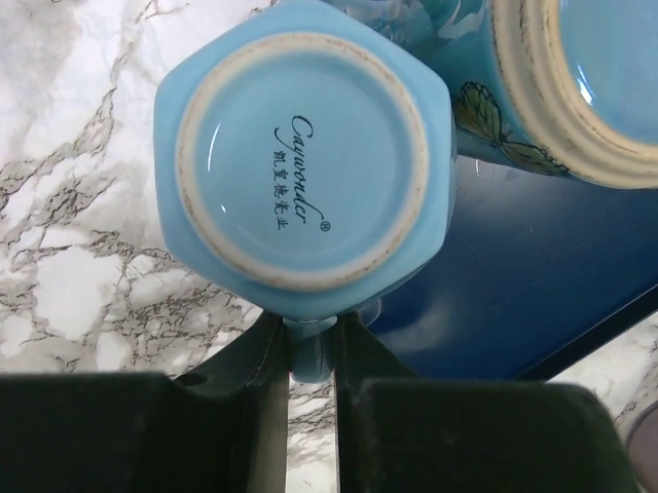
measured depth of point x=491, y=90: 90 mm.
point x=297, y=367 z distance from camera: 122 mm.
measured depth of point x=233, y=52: 89 mm.
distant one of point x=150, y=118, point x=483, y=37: Point x=150, y=118.
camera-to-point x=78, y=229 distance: 202 mm.
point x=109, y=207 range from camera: 200 mm.
